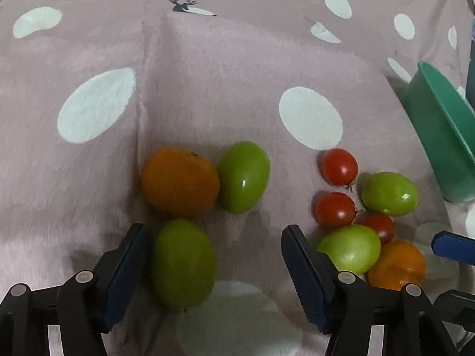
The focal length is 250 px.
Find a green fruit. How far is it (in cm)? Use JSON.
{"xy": [244, 167], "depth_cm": 14.4}
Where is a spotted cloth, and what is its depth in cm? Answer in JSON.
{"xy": [134, 23], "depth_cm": 20.9}
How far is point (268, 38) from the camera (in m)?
0.24
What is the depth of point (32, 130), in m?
0.15
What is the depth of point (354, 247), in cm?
13.0
